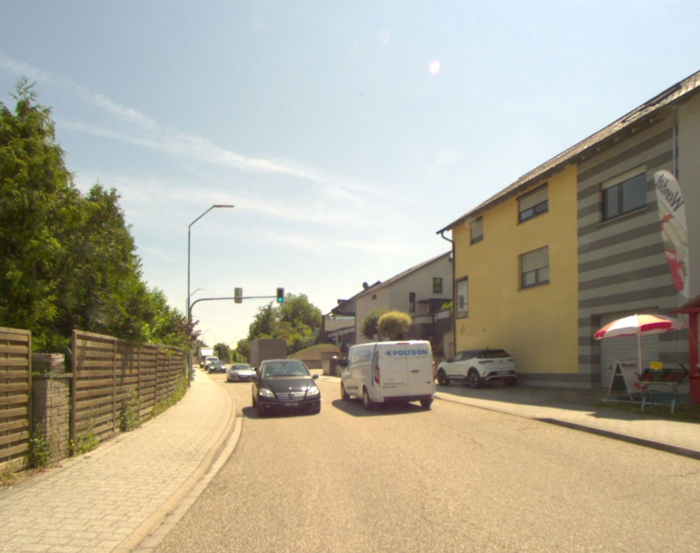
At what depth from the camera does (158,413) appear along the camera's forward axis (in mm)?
12108

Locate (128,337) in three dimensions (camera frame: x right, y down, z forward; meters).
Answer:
(-4.60, 1.29, 9.87)

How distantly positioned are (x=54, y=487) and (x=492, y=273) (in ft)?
62.3

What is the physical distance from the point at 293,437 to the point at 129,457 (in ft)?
11.5

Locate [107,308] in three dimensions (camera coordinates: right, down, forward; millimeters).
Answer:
(-4351, 610, 8612)

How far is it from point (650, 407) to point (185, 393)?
50.6 ft

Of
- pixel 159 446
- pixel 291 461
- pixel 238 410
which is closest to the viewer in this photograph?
pixel 291 461

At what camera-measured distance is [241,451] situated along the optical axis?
858 cm

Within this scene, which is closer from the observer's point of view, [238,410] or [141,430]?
[141,430]

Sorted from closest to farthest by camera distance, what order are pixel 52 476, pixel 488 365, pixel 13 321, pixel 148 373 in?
pixel 52 476 → pixel 13 321 → pixel 148 373 → pixel 488 365

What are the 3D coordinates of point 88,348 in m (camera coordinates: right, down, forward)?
(-4.27, 1.20, 7.74)

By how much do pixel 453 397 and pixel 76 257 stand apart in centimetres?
1248

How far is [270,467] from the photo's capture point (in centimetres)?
716

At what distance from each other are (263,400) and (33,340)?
22.3ft

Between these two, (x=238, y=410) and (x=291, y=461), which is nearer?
(x=291, y=461)

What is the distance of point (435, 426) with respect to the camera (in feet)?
35.3

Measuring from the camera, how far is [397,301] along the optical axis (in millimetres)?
42972

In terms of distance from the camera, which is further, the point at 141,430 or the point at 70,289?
the point at 141,430

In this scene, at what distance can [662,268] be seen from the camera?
1386 cm

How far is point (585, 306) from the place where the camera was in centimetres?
1634

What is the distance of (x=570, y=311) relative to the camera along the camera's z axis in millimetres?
16915

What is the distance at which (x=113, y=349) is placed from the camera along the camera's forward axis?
8783 mm

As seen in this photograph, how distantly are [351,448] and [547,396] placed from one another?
29.8 ft
